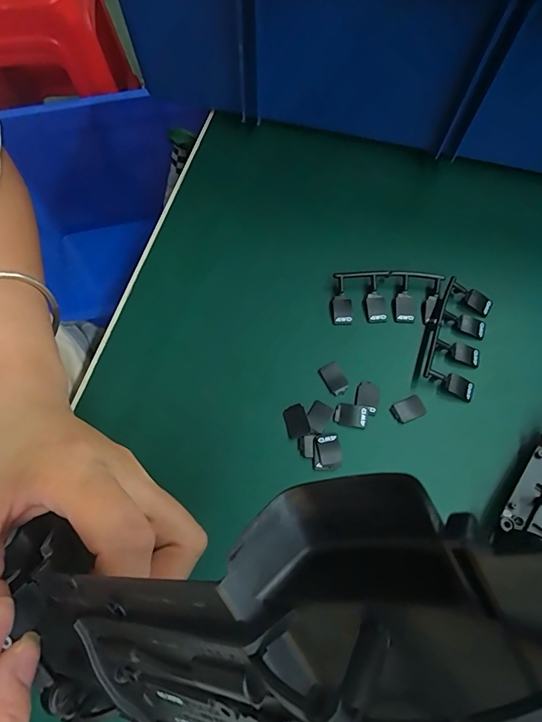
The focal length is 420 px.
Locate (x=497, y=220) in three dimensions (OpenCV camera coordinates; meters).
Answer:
(0.144, -0.089, 0.267)

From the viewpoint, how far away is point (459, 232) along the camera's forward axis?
0.281 metres

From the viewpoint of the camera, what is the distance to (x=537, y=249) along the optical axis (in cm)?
26.5

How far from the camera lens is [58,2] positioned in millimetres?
744

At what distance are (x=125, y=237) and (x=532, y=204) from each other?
3.070ft

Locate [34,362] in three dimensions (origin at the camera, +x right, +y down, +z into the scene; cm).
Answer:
(-10.8, 0.1, 19.3)

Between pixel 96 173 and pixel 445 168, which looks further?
pixel 96 173

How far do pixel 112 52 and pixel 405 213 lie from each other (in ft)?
3.557

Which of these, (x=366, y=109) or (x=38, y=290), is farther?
(x=366, y=109)

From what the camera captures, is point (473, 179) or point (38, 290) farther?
point (473, 179)

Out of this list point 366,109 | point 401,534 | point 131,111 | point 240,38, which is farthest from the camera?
point 131,111

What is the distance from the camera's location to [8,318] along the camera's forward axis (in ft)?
0.672

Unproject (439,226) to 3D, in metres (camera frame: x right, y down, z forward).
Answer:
(0.114, -0.091, 0.285)

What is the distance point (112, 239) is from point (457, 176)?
0.913m

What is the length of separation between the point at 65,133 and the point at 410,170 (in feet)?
2.983

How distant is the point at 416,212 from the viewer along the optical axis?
29.0cm

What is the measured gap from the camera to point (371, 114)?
0.990ft

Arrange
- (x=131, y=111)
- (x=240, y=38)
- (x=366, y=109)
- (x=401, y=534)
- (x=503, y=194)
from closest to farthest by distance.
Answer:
(x=401, y=534) < (x=240, y=38) < (x=503, y=194) < (x=366, y=109) < (x=131, y=111)

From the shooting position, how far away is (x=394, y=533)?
7.0cm

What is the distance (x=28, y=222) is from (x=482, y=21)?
0.268 meters

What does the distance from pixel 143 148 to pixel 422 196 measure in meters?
0.830

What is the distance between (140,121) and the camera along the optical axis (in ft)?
2.942

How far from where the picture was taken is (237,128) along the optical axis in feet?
0.933
